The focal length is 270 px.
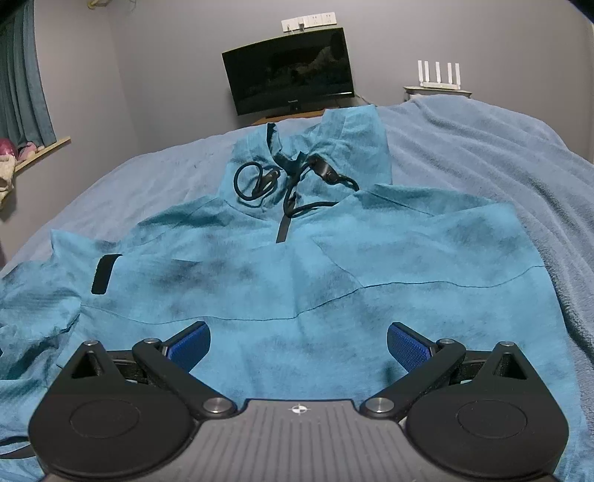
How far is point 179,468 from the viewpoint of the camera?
0.117ft

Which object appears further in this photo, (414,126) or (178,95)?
(178,95)

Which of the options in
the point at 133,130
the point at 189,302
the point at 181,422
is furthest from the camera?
the point at 133,130

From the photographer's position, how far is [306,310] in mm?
228

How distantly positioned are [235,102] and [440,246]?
1808 mm

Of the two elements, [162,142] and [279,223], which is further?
[162,142]

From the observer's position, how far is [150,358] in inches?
2.96

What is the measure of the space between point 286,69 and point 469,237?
1675 millimetres

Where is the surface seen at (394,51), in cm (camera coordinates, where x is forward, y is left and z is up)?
(129.9, -61.9, 137.9)

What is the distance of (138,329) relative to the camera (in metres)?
0.21

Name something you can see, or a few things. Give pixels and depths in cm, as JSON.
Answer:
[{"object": "teal hooded jacket", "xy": [297, 274], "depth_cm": 25.8}, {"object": "white router", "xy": [438, 76], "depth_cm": 133.1}, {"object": "light blue blanket", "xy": [483, 148], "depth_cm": 38.7}, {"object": "dark monitor", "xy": [290, 71], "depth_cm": 140.3}]

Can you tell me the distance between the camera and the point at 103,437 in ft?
0.12

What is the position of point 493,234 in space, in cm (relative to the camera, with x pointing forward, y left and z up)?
(23.2, -20.4, 2.9)

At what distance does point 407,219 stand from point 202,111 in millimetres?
2065

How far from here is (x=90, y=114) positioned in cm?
142.7

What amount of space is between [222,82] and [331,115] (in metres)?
1.75

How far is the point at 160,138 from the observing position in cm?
197.3

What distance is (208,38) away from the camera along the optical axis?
140.2 centimetres
